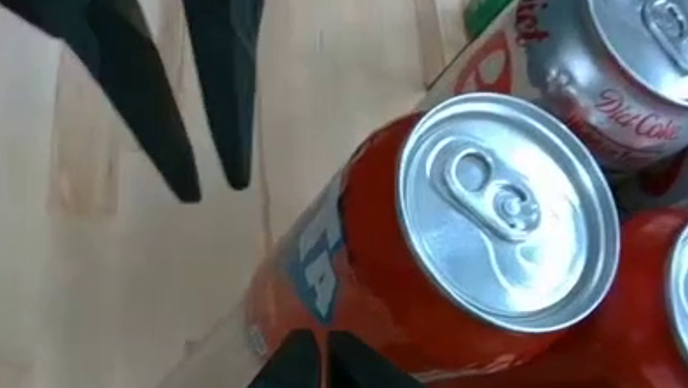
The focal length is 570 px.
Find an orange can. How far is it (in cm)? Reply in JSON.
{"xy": [447, 252], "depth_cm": 11.6}
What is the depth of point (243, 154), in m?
0.14
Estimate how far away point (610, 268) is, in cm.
12.5
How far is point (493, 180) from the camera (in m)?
0.12
